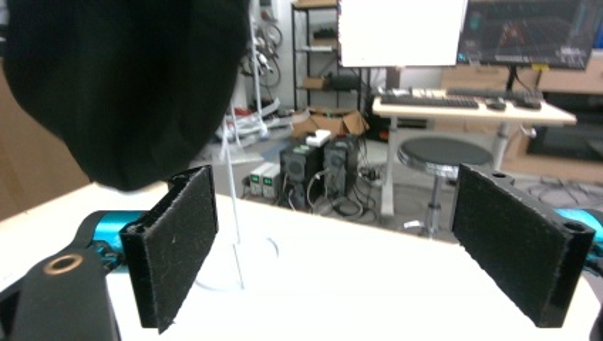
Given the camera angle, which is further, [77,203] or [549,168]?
[549,168]

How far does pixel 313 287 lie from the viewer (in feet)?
1.349

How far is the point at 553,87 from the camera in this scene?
1.976 meters

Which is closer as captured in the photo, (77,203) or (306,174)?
(77,203)

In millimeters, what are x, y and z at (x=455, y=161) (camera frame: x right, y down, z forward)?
(504, -29, 1005)

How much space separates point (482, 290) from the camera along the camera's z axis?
0.399m

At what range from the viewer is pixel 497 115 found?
4.138 feet

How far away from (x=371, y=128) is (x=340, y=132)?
1.632 feet

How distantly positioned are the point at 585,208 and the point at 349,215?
4.465ft

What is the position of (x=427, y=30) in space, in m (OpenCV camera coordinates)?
(0.621, -0.688, 1.513)

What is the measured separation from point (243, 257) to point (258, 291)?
76mm

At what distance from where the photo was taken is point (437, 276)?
0.426 metres

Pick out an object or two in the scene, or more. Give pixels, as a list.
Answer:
- hat (121, 85)

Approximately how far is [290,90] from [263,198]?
1.904 metres

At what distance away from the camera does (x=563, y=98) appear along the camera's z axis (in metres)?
1.987

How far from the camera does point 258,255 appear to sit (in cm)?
47.5

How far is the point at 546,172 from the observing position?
7.083ft

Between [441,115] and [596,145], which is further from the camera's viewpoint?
[596,145]
